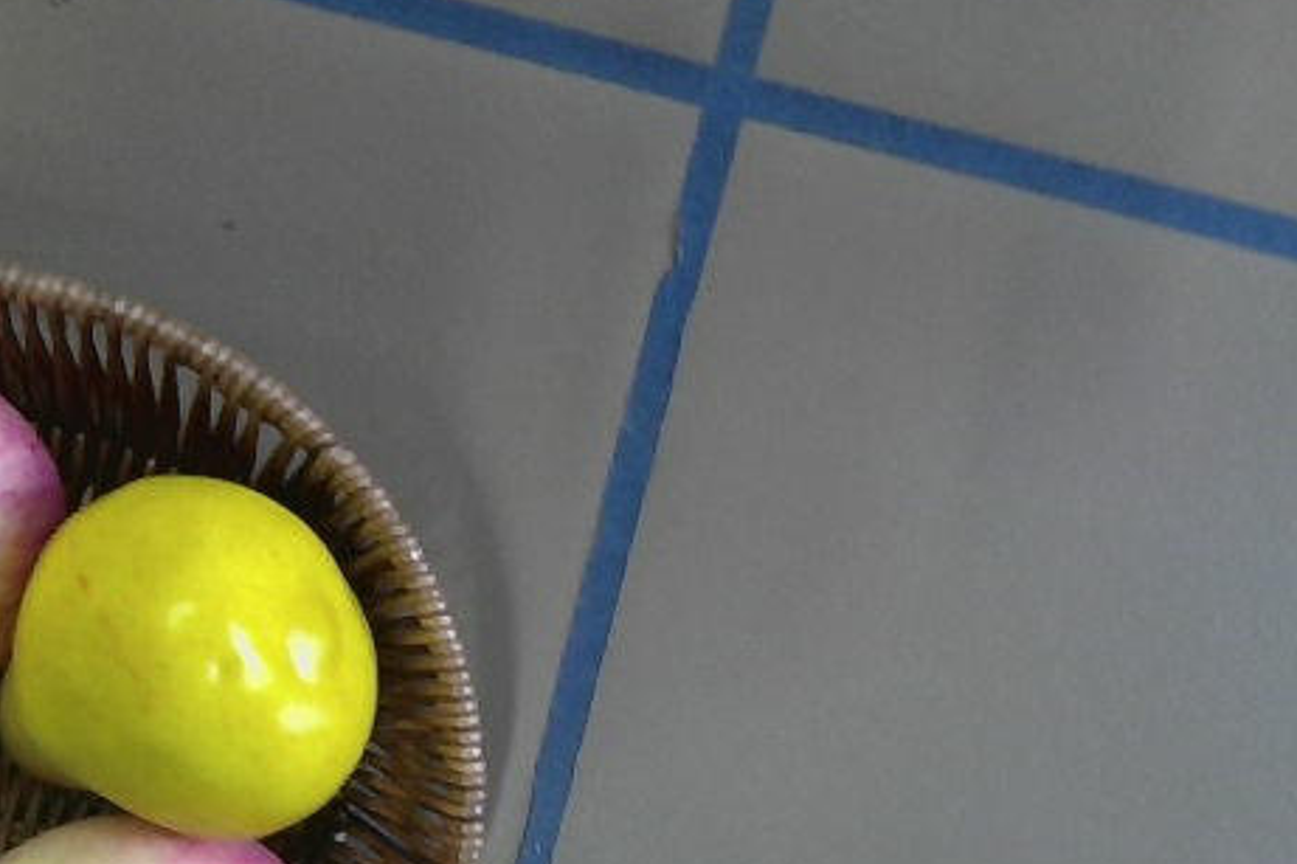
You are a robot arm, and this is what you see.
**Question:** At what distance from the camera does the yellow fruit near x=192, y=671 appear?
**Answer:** 24.5 cm.

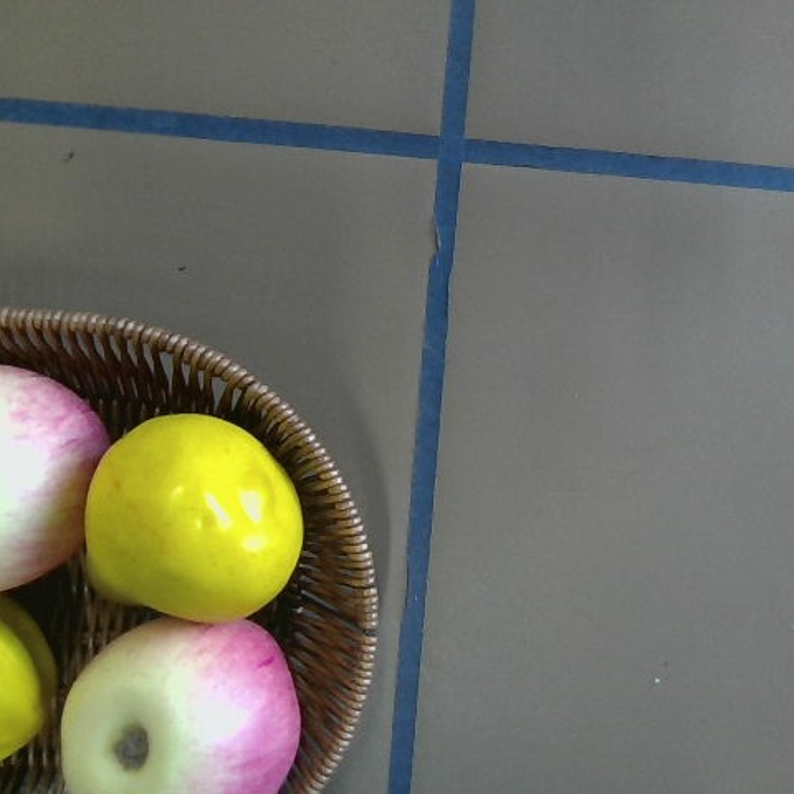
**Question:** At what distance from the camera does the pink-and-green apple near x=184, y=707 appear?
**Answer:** 25.5 cm.

